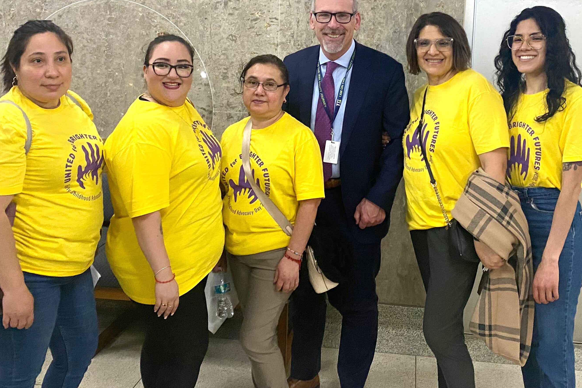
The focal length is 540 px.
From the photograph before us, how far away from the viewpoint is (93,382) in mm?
2675

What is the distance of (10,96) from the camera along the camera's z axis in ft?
5.07

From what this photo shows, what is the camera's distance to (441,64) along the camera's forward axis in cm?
201

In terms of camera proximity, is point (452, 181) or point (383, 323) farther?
point (383, 323)

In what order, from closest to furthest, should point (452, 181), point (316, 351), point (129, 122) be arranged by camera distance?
1. point (129, 122)
2. point (452, 181)
3. point (316, 351)

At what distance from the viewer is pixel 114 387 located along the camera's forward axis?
2628mm

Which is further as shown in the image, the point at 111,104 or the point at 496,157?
the point at 111,104

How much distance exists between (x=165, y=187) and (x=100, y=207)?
0.28m

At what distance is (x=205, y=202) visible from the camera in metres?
1.80

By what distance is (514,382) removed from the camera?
2.75m

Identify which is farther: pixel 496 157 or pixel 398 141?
pixel 398 141

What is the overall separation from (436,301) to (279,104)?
95 cm

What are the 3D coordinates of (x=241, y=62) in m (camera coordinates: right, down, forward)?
(-0.29, -0.77, 3.16)

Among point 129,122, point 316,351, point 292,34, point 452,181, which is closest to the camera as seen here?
point 129,122

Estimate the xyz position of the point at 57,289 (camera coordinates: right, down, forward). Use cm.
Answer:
(-74, 30, 167)

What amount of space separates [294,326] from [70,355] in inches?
41.2

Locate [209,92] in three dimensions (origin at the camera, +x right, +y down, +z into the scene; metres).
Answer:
(-0.49, -0.61, 3.21)

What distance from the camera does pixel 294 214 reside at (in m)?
2.07

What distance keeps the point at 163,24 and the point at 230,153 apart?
5.01 ft

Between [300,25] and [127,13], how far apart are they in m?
1.05

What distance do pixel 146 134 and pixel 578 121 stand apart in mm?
1391

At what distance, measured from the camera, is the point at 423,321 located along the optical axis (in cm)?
211

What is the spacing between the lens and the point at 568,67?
1.87 meters
